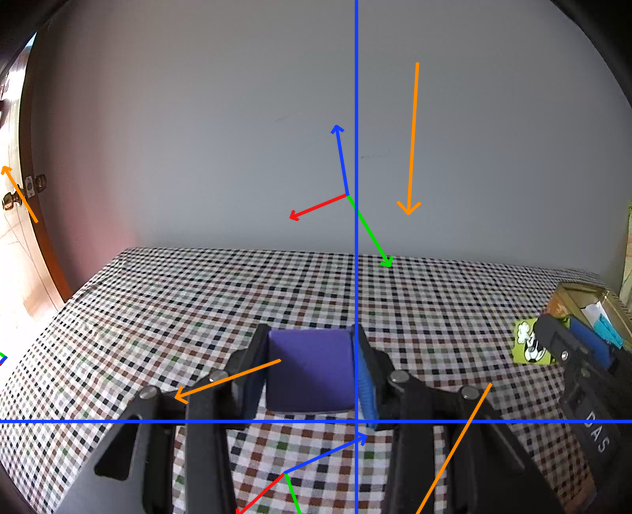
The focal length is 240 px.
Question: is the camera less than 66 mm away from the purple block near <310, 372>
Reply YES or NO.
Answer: NO

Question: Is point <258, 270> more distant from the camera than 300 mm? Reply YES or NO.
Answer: YES

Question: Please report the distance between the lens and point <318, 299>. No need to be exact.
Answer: About 450 mm

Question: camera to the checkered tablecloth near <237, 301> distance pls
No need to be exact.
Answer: About 451 mm

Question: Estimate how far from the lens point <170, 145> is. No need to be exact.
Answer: About 513 mm

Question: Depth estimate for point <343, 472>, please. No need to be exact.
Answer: About 198 mm

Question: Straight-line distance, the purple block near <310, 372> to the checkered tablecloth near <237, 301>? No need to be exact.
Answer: About 375 mm

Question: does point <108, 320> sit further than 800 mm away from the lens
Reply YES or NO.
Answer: NO

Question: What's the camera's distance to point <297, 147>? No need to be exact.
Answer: About 484 mm

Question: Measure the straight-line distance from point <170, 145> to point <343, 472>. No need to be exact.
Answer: About 768 mm

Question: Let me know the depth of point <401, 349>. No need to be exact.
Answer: About 340 mm

